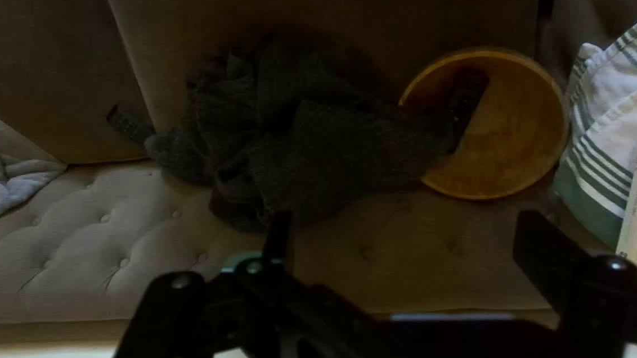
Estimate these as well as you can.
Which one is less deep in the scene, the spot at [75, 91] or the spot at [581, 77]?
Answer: spot at [581, 77]
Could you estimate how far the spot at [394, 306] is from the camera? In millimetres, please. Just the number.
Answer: 607
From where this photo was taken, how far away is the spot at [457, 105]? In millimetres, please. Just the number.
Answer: 738
